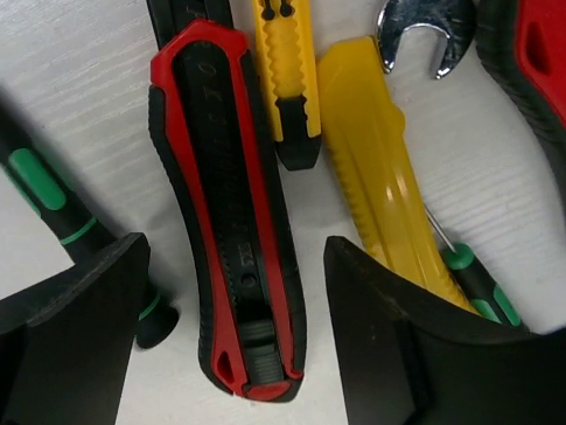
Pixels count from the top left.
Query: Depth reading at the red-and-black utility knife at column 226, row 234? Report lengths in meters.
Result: The red-and-black utility knife appears at a camera distance of 0.140 meters.
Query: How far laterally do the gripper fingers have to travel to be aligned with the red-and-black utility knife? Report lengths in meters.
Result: The arm's lateral step to align the jaws with the red-and-black utility knife is 0.002 meters left.
